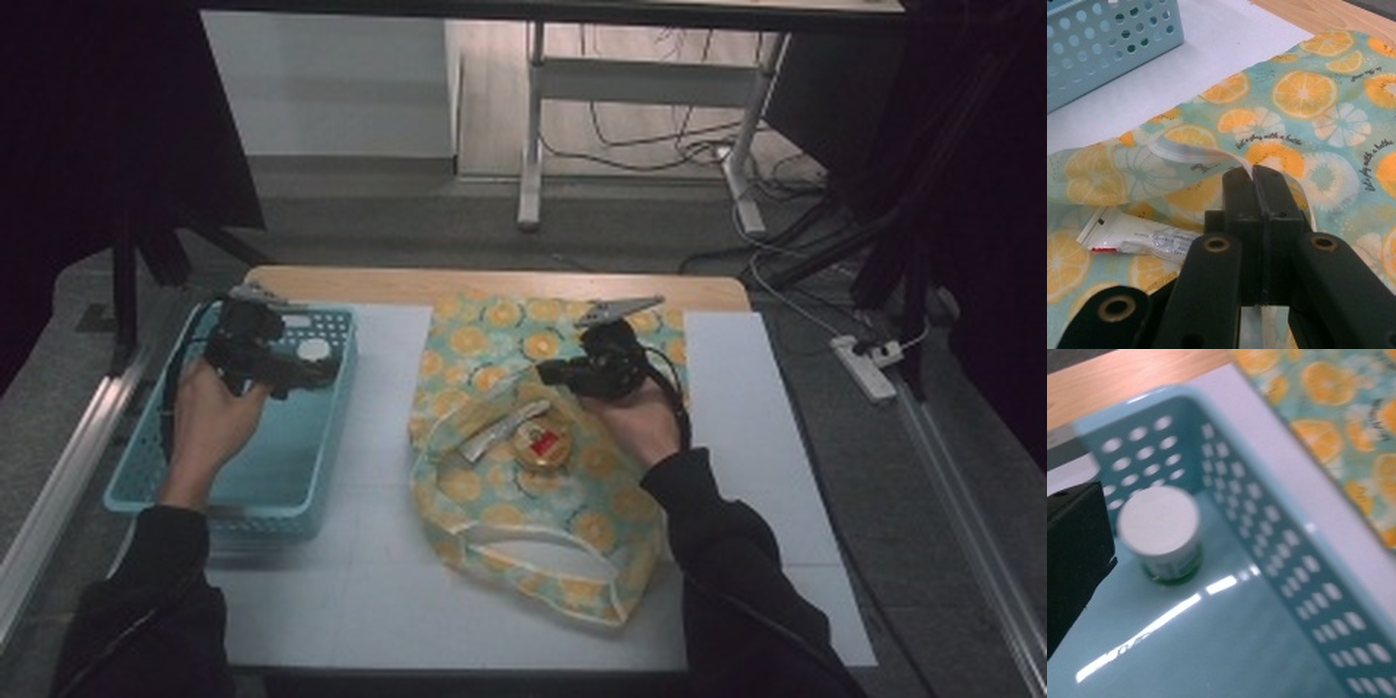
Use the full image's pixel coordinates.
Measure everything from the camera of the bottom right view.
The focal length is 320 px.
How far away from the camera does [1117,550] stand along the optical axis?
0.217 meters

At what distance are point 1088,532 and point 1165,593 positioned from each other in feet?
0.424

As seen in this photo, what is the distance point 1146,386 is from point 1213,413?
0.182m

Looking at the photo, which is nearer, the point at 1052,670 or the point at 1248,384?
the point at 1052,670

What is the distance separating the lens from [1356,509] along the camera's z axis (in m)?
0.229

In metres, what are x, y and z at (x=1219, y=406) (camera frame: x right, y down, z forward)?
(-0.001, -0.102, 0.275)

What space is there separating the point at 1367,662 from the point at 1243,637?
75 mm

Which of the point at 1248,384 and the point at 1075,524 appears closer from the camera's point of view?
the point at 1075,524

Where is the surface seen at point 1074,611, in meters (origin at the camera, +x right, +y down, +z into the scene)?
(-0.035, 0.021, 0.077)

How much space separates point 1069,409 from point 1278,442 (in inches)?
7.75

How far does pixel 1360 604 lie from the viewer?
0.120m

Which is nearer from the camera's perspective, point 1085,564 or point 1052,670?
point 1085,564

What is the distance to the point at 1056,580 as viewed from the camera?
71 millimetres

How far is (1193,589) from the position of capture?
0.669 feet

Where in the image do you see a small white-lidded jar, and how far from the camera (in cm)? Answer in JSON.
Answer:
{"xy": [1161, 530], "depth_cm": 16.3}

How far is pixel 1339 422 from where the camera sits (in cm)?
25.8

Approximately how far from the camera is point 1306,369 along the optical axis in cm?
28.2

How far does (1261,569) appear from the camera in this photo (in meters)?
0.205
